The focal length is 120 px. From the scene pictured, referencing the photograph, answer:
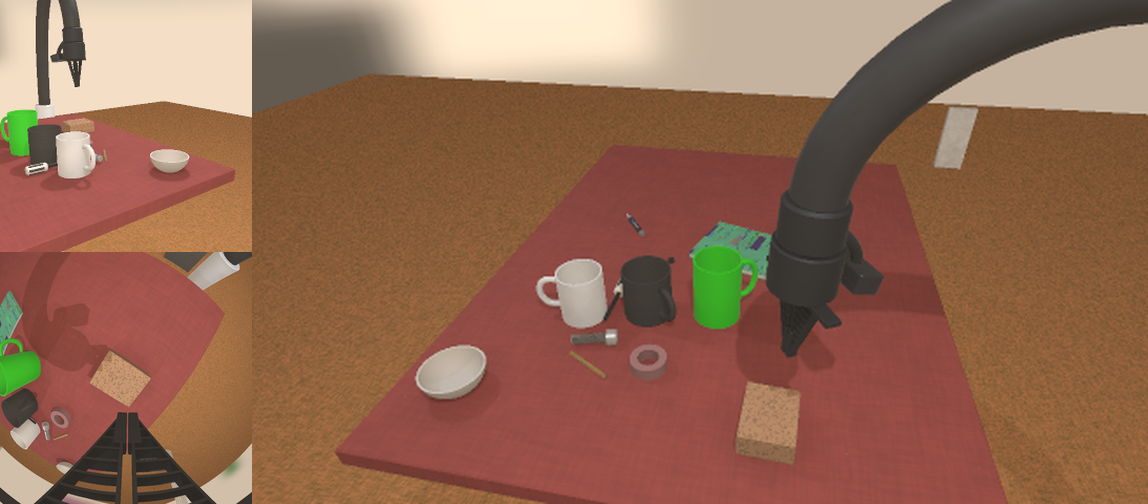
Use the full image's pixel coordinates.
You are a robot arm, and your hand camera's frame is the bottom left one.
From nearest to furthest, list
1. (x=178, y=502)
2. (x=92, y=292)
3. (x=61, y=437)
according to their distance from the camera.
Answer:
(x=92, y=292) < (x=61, y=437) < (x=178, y=502)

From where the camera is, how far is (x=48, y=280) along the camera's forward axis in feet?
0.583

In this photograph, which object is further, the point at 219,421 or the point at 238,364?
the point at 219,421

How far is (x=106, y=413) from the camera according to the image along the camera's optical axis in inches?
10.72

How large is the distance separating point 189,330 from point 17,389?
0.502 metres

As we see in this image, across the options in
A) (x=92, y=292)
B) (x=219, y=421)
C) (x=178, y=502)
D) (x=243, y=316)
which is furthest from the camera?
(x=219, y=421)

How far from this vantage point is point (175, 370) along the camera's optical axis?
23.9cm

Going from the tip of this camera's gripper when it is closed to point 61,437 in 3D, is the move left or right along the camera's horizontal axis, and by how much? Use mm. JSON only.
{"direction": "left", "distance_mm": 208}

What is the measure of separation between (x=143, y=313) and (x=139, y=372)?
11.8 centimetres

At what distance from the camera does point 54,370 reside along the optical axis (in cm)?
24.4

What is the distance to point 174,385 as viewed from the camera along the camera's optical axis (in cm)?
24.8

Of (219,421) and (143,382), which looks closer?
(143,382)

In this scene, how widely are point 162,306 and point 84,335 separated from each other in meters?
0.169

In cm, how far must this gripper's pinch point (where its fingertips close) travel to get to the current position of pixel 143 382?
12.1

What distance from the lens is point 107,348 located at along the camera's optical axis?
0.752ft

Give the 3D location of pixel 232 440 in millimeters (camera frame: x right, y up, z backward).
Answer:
(2215, -1320, -1512)

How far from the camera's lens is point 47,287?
18.4cm

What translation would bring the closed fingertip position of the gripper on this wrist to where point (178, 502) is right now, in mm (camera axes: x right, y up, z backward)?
(545, -1303, -568)

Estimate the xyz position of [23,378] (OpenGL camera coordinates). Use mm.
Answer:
(-217, -2, -185)

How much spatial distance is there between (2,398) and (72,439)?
349 mm

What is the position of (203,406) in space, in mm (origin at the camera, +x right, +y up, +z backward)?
(970, -363, -1250)

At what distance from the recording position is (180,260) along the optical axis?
67.0cm

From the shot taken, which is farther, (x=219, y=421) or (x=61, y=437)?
(x=219, y=421)

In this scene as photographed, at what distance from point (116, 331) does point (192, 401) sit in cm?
133.9

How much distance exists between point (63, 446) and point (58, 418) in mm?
130

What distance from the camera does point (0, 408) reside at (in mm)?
299

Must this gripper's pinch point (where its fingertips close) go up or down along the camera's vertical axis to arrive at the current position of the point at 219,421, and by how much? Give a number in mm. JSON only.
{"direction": "down", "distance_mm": 643}
